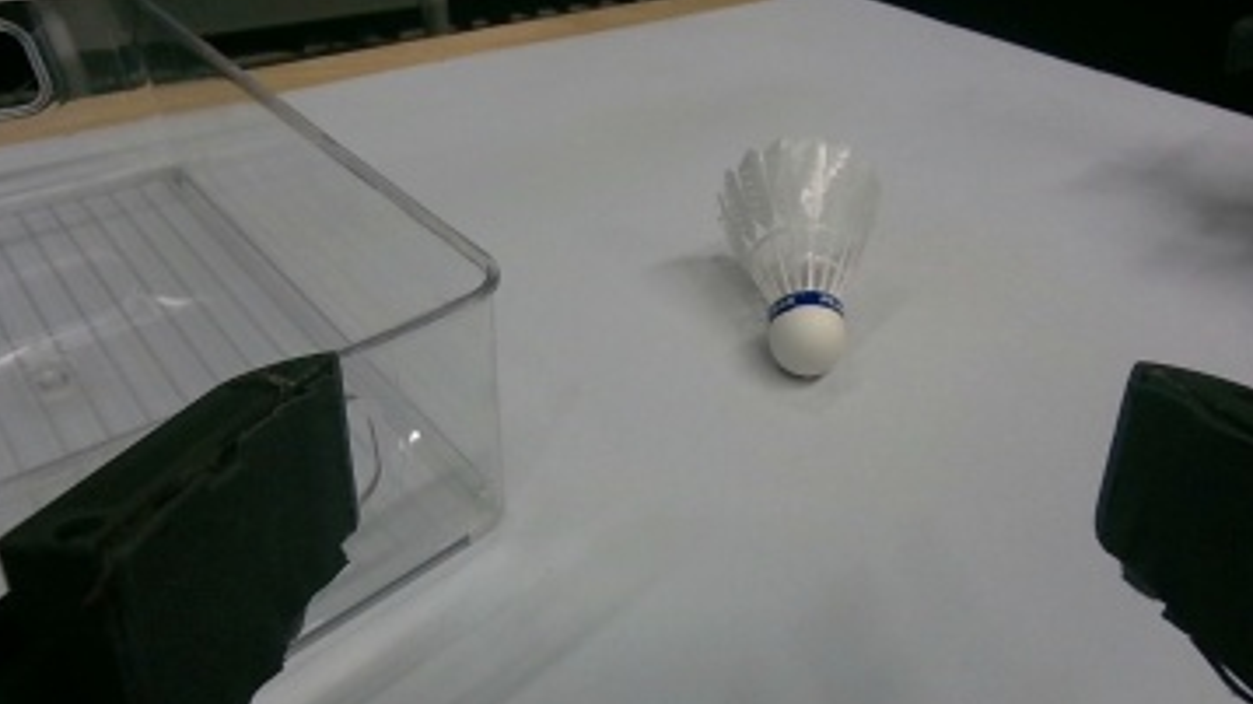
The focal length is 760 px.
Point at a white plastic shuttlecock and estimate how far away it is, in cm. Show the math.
Position in the image: (799, 197)
Endpoints: (731, 238), (856, 268)
Size in the image = √((856 - 731)² + (268 - 238)²) = 129 px
Physical size ≈ 4.7 cm
Depth = focal length × physical size / size in the image = 760 × 4.7 / 129 = 27.7 cm
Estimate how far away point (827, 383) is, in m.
0.263
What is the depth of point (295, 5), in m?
1.487
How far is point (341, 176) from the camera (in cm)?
19.6
